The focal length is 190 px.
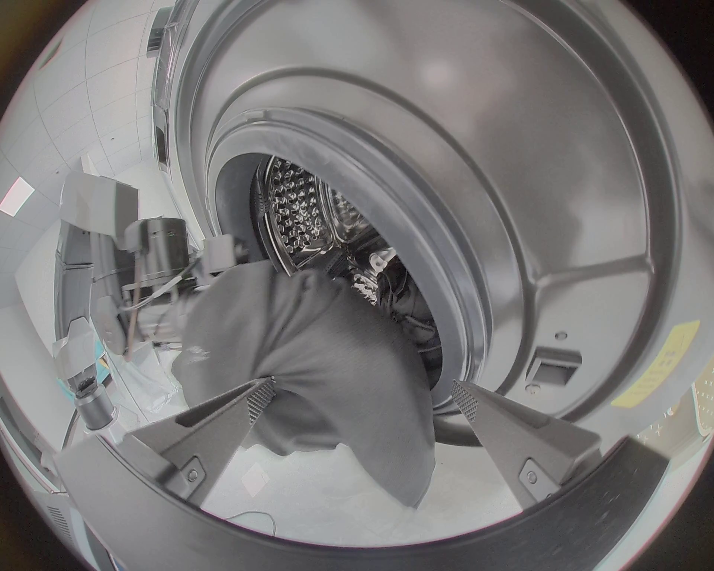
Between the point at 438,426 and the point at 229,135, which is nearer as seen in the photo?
the point at 229,135

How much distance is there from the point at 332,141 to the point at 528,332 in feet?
0.356

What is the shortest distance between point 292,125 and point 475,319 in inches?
4.44

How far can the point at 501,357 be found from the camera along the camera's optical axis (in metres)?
0.075

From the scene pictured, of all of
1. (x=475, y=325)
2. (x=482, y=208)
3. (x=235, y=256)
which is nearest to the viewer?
(x=482, y=208)

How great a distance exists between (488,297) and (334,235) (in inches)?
19.78

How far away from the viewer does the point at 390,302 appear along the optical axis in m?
0.311

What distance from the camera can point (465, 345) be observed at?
0.274 ft

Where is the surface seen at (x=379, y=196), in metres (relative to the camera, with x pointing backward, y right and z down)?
(-0.065, 0.008, -0.032)

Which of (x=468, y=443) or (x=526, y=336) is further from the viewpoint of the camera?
(x=468, y=443)

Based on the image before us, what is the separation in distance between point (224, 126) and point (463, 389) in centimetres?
21.7

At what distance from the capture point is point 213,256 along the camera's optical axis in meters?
0.145

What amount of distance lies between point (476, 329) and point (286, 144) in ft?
0.384

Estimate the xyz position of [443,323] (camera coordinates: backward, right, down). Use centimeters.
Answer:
(-8.5, 4.0, 1.8)

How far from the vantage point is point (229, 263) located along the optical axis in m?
0.148

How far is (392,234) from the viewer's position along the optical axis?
0.072 m

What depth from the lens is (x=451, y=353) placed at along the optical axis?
0.092 meters

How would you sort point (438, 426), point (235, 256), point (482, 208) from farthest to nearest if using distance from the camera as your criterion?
point (438, 426) > point (235, 256) > point (482, 208)

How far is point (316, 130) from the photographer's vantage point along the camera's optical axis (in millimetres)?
62

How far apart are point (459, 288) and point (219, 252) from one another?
7.01 inches

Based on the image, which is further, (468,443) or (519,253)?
(468,443)

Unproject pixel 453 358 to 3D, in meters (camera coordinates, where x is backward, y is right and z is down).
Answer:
(-0.094, 0.051, 0.039)

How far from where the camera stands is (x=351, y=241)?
1.697ft
